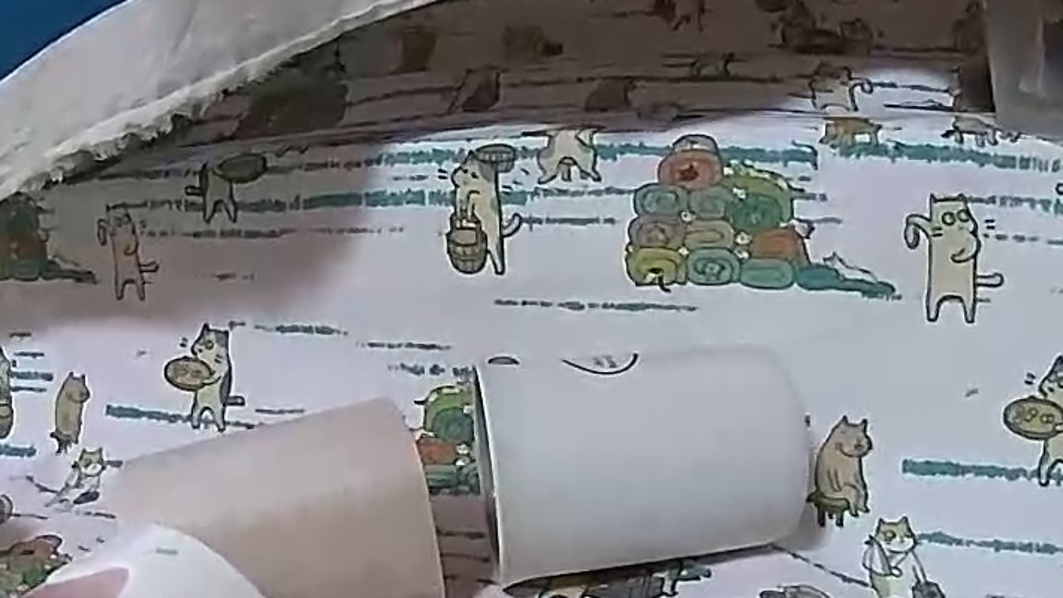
depth of the white cylindrical mug located at column 651, row 458 (cm) = 29.9
width of the white cylindrical mug located at column 651, row 458 (cm) = 7.1
the white cylindrical mug located at column 651, row 458 actual length (cm) = 11.3
